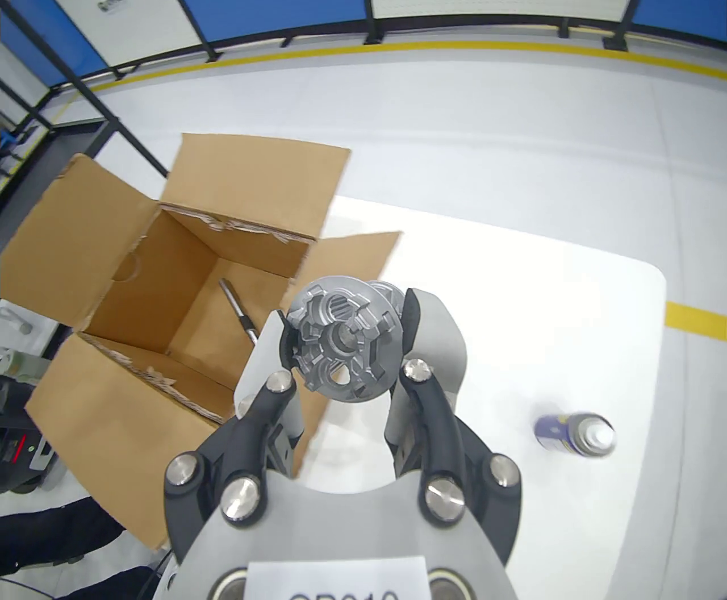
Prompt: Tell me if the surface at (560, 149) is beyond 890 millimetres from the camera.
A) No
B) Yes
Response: B

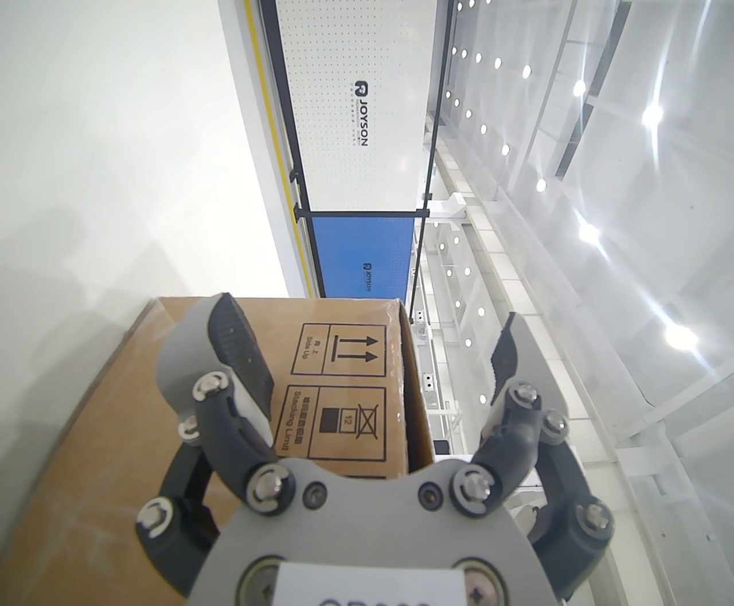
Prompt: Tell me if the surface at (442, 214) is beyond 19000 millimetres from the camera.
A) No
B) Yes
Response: A

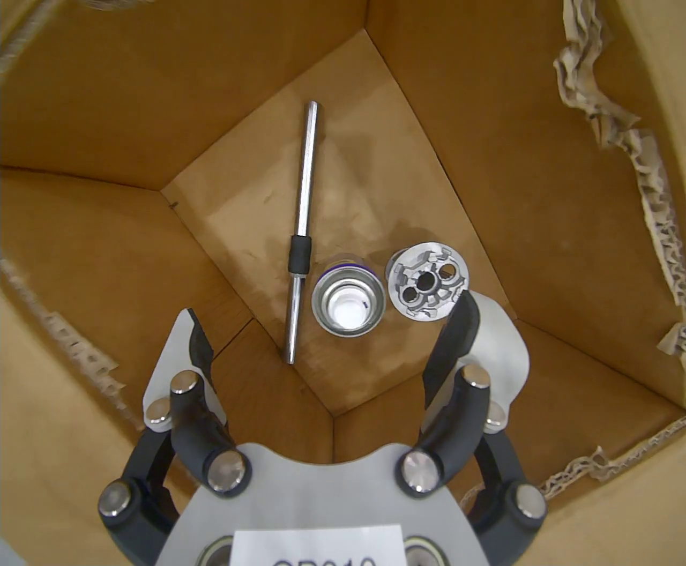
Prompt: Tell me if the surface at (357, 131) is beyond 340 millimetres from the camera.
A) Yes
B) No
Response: B

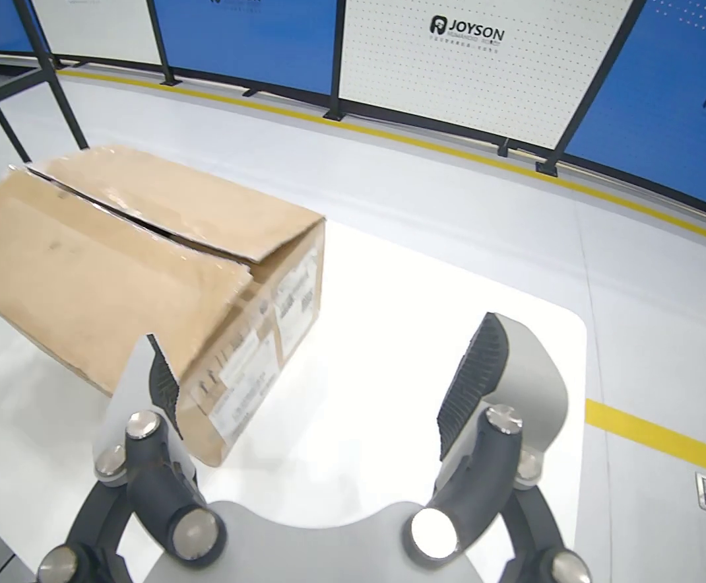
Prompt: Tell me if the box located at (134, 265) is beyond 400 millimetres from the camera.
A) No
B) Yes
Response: A

